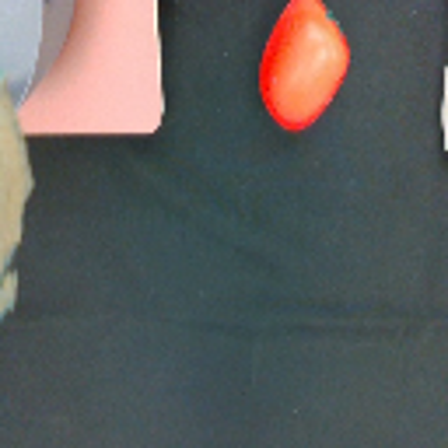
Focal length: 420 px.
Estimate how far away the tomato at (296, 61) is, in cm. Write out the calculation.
Real size ≈ 5.1 cm
Endpoints: (268, 47), (340, 83)
Apparent size = sqrt((340 - 268)^2 + (83 - 47)^2) = 80 px
Distance from the camera = focal length * real size / apparent size = 420 * 5.1 / 80 = 26.8 cm
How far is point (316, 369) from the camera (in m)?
0.40
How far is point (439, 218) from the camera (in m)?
0.36
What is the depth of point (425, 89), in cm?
32.6
